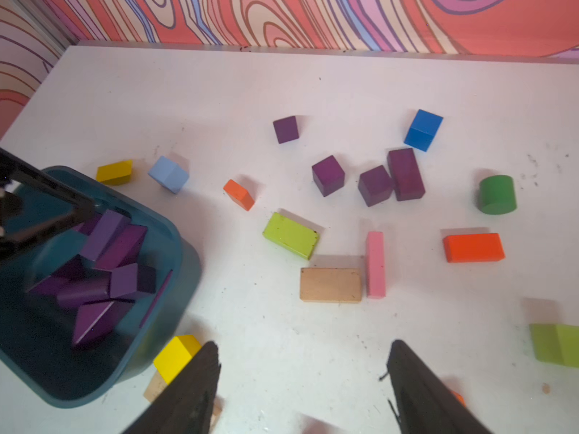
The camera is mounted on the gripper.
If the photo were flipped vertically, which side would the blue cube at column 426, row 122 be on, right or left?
right

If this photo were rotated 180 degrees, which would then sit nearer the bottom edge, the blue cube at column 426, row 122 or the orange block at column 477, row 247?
the blue cube

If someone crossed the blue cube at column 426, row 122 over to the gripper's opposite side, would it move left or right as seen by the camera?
left

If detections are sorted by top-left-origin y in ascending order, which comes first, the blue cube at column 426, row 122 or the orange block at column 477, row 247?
the blue cube

